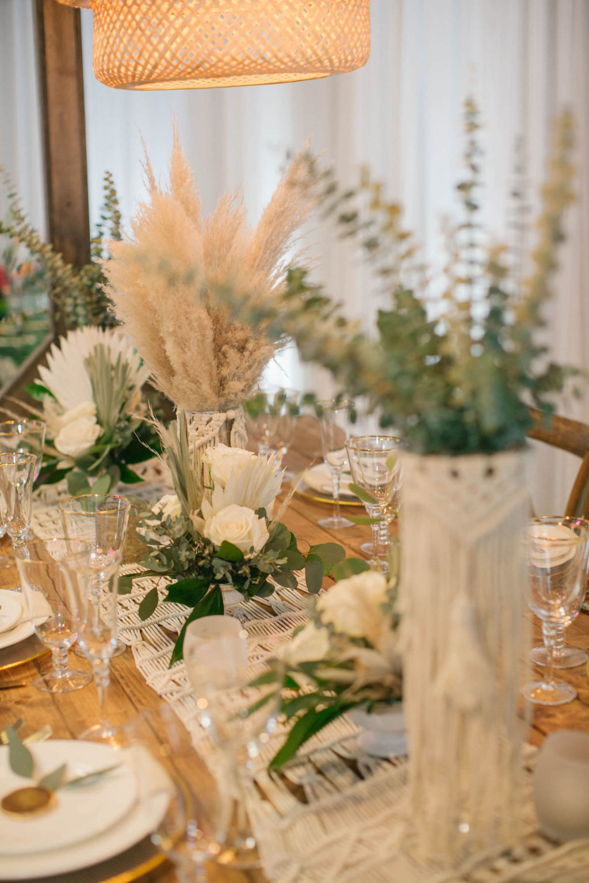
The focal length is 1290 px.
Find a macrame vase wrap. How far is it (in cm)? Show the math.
Pixel: (463, 649)
Edge pixels: (463, 458), (463, 854)
Size in the image = 854 − 458 = 396 px
Real size ≈ 40.4 cm
Depth = focal length × real size ÷ size in the image = 1290 × 40.4 ÷ 396 = 131.6 cm
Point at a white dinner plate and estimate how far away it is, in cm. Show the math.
Pixel: (324, 480)
Edge pixels: (303, 472), (357, 498)
Size in the image = √((357 − 303)² + (498 − 472)²) = 60 px
Real size ≈ 12.0 cm
Depth = focal length × real size ÷ size in the image = 1290 × 12.0 ÷ 60 = 258.0 cm
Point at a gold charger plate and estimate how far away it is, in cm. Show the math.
Pixel: (317, 495)
Edge pixels: (290, 483), (362, 507)
Size in the image = √((362 − 290)² + (507 − 483)²) = 76 px
Real size ≈ 15.1 cm
Depth = focal length × real size ÷ size in the image = 1290 × 15.1 ÷ 76 = 256.3 cm
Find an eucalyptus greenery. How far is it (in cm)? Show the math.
Pixel: (428, 330)
Edge pixels: (234, 309), (541, 314)
Size in the image = √((541 − 234)² + (314 − 309)²) = 307 px
Real size ≈ 31.1 cm
Depth = focal length × real size ÷ size in the image = 1290 × 31.1 ÷ 307 = 130.7 cm
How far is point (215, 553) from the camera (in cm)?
182.7
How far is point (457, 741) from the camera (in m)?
1.316
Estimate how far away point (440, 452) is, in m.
1.310
